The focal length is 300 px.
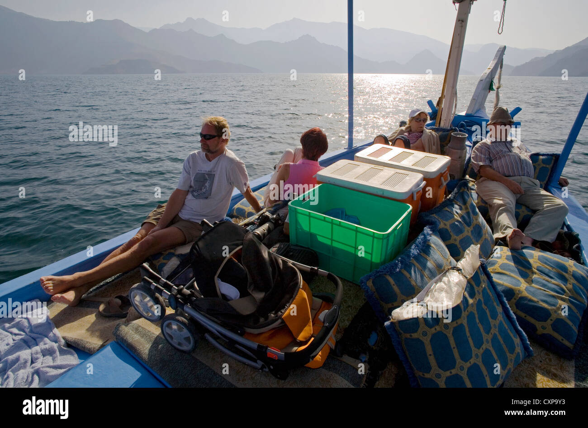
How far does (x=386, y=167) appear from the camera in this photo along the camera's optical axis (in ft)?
9.66

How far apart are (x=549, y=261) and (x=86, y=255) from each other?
4341 millimetres

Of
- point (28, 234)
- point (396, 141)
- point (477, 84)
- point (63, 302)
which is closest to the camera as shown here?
point (63, 302)

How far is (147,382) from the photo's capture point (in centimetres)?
196

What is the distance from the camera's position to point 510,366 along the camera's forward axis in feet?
6.06

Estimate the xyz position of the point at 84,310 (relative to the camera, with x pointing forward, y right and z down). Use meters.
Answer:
(2.87, -1.98, 0.91)

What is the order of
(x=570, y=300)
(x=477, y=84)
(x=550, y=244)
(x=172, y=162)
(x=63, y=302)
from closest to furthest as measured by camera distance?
(x=570, y=300)
(x=63, y=302)
(x=550, y=244)
(x=477, y=84)
(x=172, y=162)

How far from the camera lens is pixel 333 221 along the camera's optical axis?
2203 millimetres

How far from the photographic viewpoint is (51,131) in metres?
14.7

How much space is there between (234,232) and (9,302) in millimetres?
2256

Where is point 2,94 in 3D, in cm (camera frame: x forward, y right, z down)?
(2995, -2877, -1181)

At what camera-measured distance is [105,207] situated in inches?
293

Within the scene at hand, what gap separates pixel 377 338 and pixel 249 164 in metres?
9.03

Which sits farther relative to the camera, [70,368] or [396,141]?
[396,141]

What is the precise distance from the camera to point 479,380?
1.64 m

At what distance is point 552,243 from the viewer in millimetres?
3285

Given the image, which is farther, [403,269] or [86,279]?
[86,279]

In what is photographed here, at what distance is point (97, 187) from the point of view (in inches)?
337

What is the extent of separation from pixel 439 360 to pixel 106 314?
2735mm

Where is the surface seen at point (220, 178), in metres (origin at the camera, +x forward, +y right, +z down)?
(3.26, -0.79, -0.39)

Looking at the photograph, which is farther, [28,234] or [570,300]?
[28,234]

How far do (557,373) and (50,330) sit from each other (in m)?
3.79
